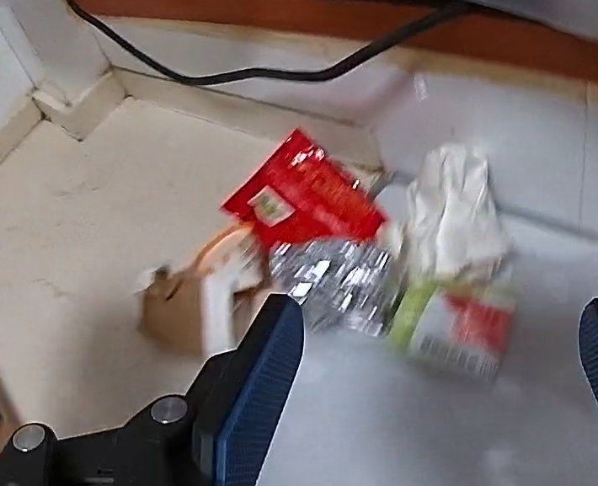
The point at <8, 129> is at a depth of 26.6 inches.
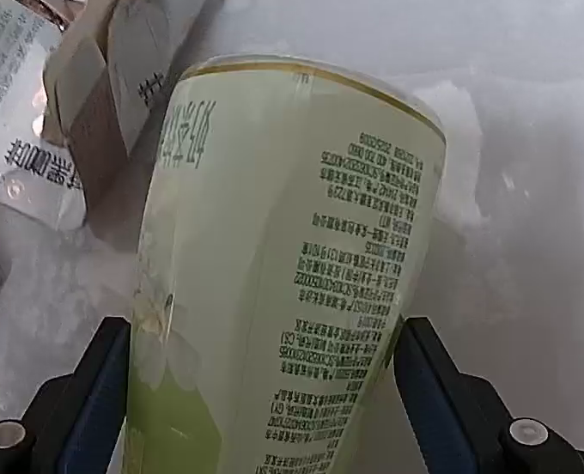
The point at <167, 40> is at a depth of 7.5 inches.
